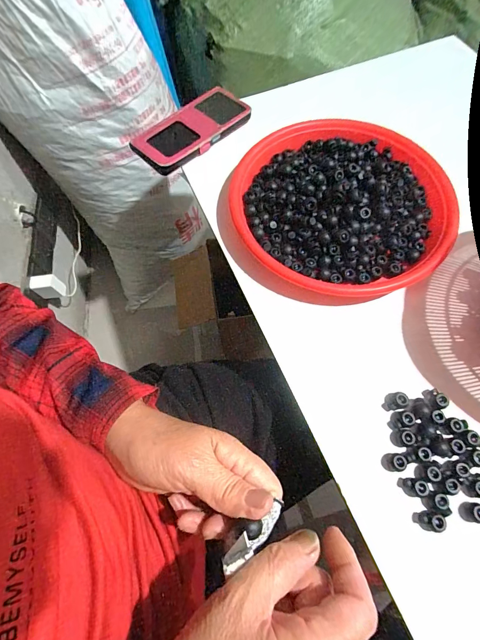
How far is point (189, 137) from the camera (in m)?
0.44
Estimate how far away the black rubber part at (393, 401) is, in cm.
31.7
